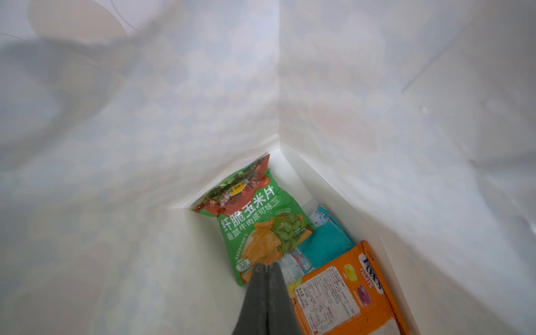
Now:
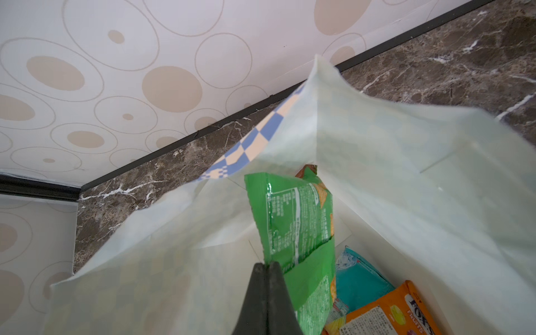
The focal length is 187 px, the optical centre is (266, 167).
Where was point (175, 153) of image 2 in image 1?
hidden
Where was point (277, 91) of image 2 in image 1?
hidden
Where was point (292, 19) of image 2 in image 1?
out of view
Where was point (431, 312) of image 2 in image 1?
[381, 265]
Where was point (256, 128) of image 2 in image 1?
moved
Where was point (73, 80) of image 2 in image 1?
out of view
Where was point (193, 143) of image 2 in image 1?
hidden
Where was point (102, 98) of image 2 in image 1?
out of view
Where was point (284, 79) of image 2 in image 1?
hidden
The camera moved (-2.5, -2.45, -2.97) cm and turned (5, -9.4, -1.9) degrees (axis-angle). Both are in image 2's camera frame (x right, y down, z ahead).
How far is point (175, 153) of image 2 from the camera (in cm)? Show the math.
Match in image 1: hidden, so can't triangulate
Estimated depth ~ 43.9 cm
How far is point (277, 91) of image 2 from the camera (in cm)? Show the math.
Match in image 1: hidden, so can't triangulate
Estimated depth ~ 42.9 cm
